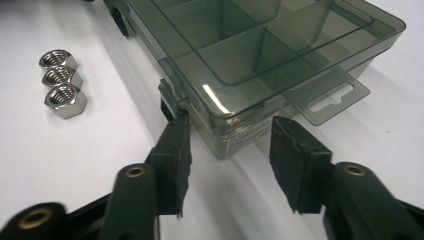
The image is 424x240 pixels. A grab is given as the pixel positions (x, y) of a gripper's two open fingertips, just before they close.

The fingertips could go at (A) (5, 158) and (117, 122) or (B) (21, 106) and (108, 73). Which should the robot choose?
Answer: B

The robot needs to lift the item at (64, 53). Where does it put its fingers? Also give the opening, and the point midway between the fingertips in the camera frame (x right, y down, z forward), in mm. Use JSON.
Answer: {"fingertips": [[33, 96], [96, 73]], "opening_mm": 45, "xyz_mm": [-110, -26, 163]}

